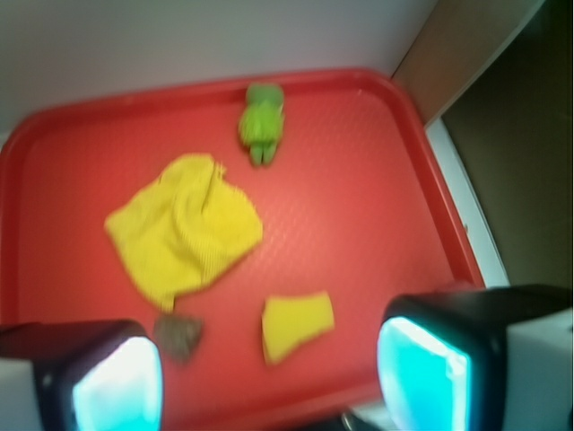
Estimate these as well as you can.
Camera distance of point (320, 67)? 31.3cm
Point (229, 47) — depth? 26.8cm
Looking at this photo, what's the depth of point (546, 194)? 23.8cm
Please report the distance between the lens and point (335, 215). 28.0cm
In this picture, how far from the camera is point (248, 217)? 26.4cm
